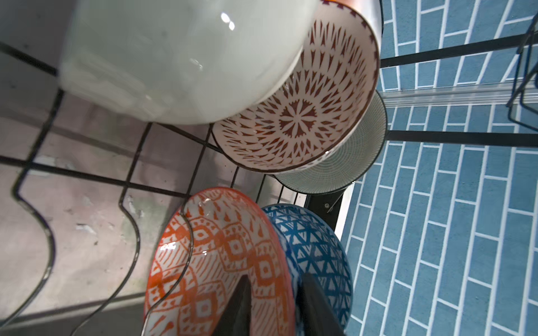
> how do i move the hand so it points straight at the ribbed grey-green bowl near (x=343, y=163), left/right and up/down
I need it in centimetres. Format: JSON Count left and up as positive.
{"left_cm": -6.5, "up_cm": 1.9}
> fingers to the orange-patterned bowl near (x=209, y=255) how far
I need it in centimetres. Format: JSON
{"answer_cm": 6.1}
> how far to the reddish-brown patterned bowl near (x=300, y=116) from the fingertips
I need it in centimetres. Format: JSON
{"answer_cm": 11.9}
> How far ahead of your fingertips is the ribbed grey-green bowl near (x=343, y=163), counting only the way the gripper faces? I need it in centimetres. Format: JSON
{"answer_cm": 9.7}
